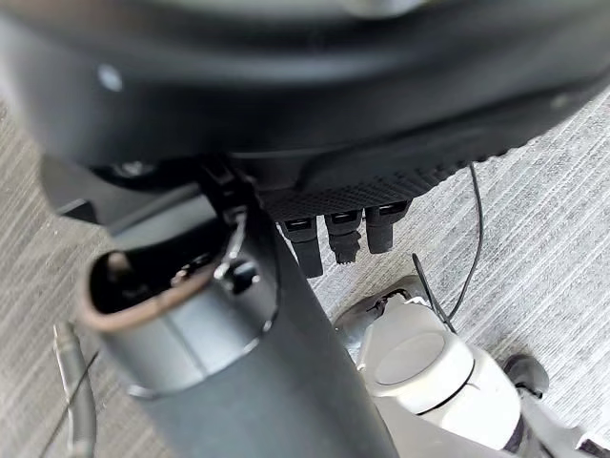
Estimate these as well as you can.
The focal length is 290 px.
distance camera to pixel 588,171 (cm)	49.4
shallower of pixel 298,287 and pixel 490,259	pixel 298,287
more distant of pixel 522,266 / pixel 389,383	pixel 522,266
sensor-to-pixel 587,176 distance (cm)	49.5
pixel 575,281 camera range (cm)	51.7
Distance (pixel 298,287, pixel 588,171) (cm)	66.5
